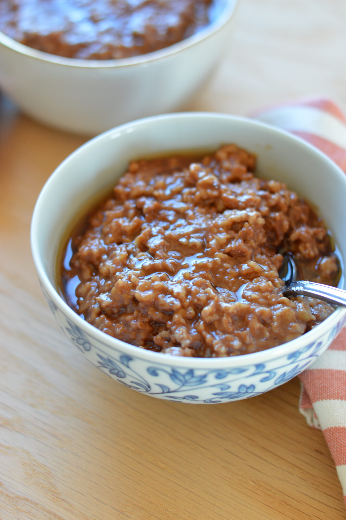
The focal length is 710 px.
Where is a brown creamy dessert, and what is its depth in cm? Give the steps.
Position in the image: (197, 259)
Edge pixels: (64, 261), (334, 257)
Span in pixels = √((334 - 64)² + (261 - 257)²) = 270 px
Actual span ≈ 10.0 cm
Depth = focal length × actual span / span in pixels = 710 × 10.0 / 270 = 26.3 cm
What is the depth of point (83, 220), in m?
0.29
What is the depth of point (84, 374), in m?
0.27
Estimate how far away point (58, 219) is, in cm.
27.9
